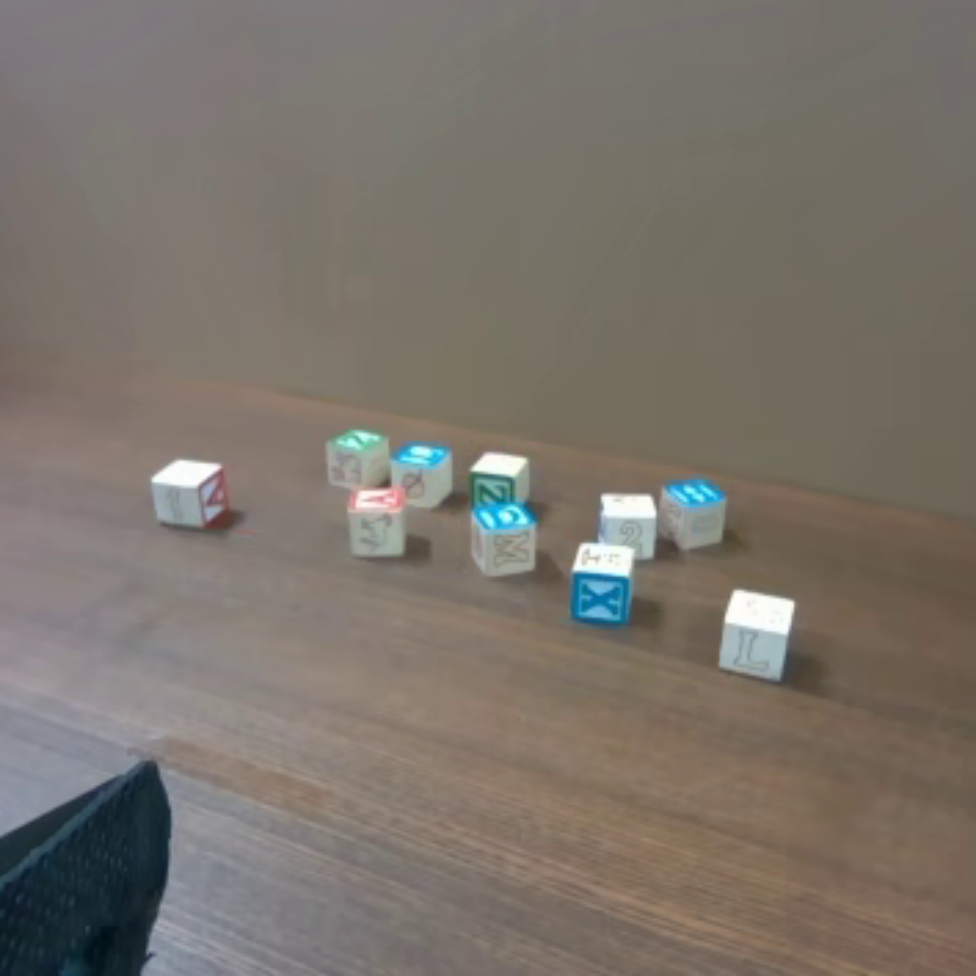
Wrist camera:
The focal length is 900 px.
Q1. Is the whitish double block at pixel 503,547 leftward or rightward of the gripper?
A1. left

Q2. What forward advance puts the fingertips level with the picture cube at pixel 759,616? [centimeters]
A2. approx. 29.3cm

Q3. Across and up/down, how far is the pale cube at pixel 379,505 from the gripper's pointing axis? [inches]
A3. 5.1in left, then 5.7in down

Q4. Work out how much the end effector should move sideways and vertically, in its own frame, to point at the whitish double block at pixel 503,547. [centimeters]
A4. 5.7cm left, then 16.2cm down

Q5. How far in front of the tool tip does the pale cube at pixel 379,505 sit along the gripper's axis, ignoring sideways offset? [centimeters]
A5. approx. 38.6cm

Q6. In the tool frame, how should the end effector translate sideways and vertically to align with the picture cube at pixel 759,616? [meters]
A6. 0.073m right, then 0.159m down

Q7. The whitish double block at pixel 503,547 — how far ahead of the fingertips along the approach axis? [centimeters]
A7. approx. 36.7cm

